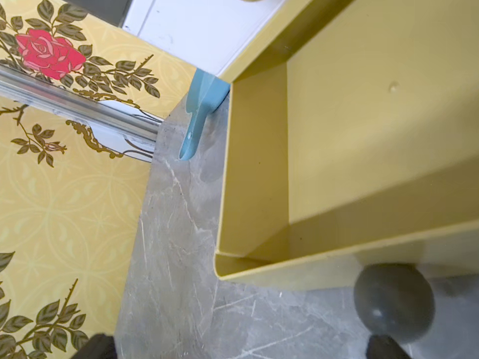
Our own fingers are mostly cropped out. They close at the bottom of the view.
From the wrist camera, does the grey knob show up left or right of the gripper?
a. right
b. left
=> a
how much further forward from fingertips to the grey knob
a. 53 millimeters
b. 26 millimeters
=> b
